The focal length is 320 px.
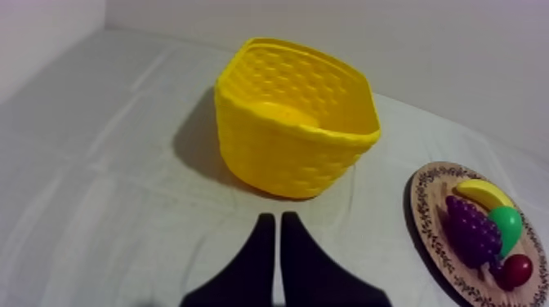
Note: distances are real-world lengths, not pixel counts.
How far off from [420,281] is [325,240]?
0.13 m

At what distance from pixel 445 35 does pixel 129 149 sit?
663 mm

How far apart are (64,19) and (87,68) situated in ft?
0.41

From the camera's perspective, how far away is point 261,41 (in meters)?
0.46

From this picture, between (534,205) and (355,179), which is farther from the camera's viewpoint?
(534,205)

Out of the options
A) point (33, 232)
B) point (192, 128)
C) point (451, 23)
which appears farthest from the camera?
point (451, 23)

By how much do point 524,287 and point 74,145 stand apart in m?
0.69

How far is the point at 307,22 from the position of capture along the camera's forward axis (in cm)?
61.2

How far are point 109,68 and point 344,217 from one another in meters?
0.47

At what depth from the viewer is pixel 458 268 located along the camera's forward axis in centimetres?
35.3

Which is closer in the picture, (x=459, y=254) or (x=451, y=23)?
(x=459, y=254)

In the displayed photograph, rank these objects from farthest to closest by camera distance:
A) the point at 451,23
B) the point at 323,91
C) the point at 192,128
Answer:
the point at 451,23 > the point at 323,91 > the point at 192,128

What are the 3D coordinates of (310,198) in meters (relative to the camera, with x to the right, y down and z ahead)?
(0.047, 0.055, 0.404)

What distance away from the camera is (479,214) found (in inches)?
15.13

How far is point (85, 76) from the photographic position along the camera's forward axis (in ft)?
1.55

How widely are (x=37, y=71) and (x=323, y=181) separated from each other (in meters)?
0.52

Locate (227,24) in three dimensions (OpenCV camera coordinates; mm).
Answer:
(-99, -279, 626)

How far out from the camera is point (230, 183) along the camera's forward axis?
0.38 metres

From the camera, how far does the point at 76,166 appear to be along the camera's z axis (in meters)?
0.33

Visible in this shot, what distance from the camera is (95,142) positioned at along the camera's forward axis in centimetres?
36.8

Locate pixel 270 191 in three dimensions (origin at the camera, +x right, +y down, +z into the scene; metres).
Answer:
(-0.004, 0.042, 0.375)

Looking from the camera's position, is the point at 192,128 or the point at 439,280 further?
the point at 192,128

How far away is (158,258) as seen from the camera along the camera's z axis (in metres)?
0.28
